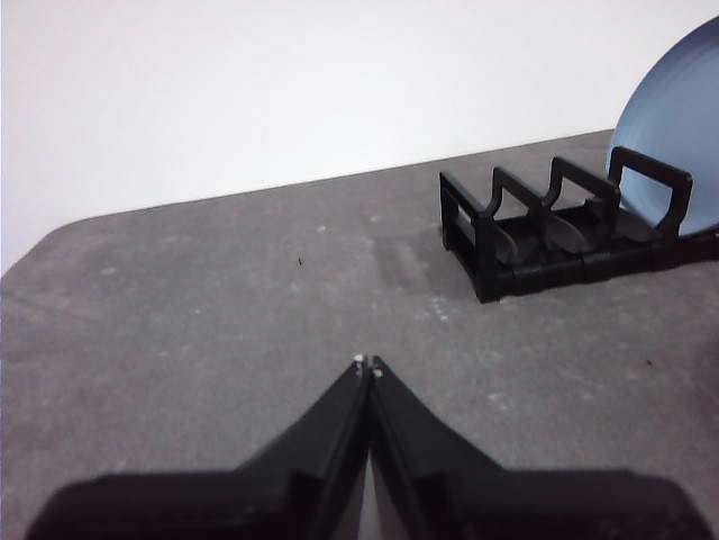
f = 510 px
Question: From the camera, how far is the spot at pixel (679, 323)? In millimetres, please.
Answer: It's 357 mm away.

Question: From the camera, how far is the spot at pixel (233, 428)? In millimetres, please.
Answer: It's 319 mm away.

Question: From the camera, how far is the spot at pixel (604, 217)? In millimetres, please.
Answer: It's 406 mm away.

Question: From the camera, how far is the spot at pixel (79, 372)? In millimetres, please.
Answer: It's 390 mm away.

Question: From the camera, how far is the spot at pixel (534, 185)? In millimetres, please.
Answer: It's 637 mm away.

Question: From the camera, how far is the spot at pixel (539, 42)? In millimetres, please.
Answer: It's 731 mm away.

